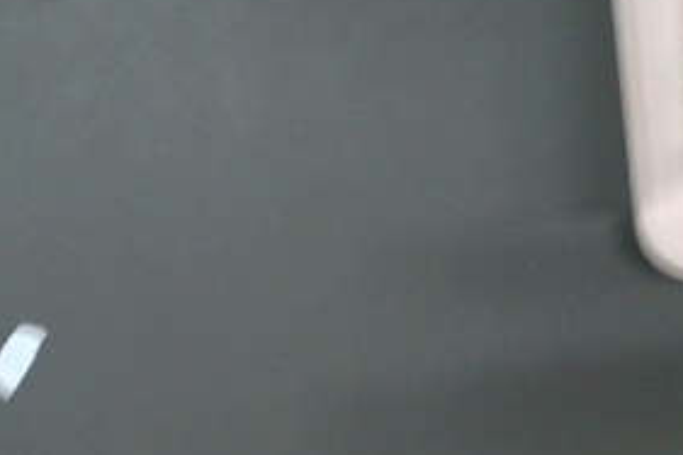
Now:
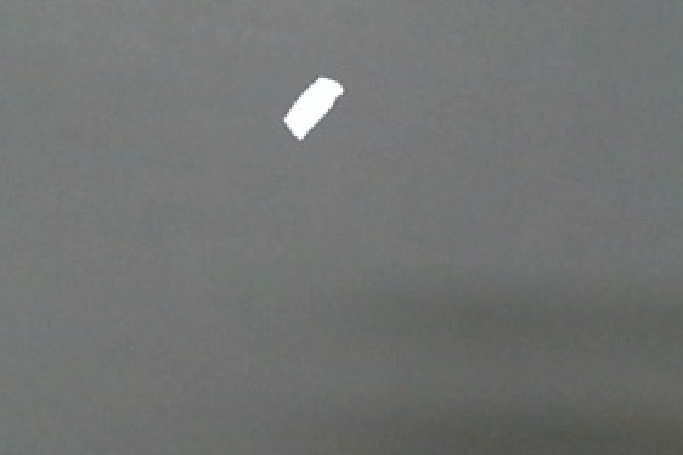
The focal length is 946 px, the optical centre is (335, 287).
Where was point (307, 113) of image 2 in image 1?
[13, 364]
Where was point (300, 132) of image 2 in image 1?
[9, 385]
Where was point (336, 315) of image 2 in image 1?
out of view
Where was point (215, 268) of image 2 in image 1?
out of view
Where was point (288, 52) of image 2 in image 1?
out of view
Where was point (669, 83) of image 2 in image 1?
[384, 271]
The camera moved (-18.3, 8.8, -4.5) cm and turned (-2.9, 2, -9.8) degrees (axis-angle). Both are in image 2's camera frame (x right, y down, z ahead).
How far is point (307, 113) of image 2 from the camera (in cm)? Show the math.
Match in image 1: (13, 364)
Lens distortion: small
With the camera's turn undone = (13, 364) rotated by (2.9, -2, 9.8) degrees = (-28, 258)
Shift in x = -28 - 307 = -335 px
Pixels from centre = -28 - 335 = -363 px
Depth = (focal length * move right - pixels from centre * move ahead) / shift = (946 * (-18.3) - (-363) * (-4.5)) / (-335) = (-17311.8 - 1633.5) / (-335) = -18945.3 / (-335) = 56.6 cm
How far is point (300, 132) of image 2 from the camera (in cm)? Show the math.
Match in image 1: (9, 385)
Lens distortion: small
With the camera's turn undone = (9, 385) rotated by (2.9, -2, 9.8) degrees = (-35, 278)
Shift in x = -35 - 300 = -335 px
Pixels from centre = -35 - 335 = -370 px
Depth = (focal length * move right - pixels from centre * move ahead) / shift = (946 * (-18.3) - (-370) * (-4.5)) / (-335) = (-17311.8 - 1665) / (-335) = -18976.8 / (-335) = 56.6 cm
